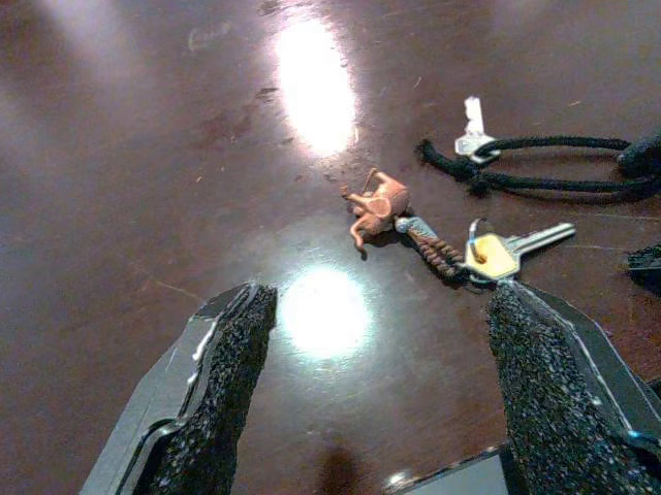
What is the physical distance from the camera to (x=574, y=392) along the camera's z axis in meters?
0.070

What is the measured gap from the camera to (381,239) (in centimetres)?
19.3

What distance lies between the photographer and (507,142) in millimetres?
203

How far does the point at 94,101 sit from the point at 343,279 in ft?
0.798

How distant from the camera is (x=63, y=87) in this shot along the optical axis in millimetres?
322

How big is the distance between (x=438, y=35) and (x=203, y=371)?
282 millimetres

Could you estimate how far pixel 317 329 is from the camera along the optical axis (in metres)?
0.171

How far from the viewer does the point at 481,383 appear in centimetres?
14.5

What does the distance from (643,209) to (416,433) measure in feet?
0.440

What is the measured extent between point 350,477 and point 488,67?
0.780ft

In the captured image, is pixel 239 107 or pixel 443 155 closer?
pixel 443 155

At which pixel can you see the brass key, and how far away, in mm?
(495, 254), 173 mm

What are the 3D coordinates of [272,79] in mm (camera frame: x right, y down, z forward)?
(-41, -111, 279)

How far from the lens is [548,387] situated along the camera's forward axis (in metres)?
0.077

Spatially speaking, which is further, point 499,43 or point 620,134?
point 499,43

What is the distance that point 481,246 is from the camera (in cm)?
17.6

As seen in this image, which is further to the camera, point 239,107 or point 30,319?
point 239,107

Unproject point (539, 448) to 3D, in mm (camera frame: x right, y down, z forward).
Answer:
(39, 38, 80)
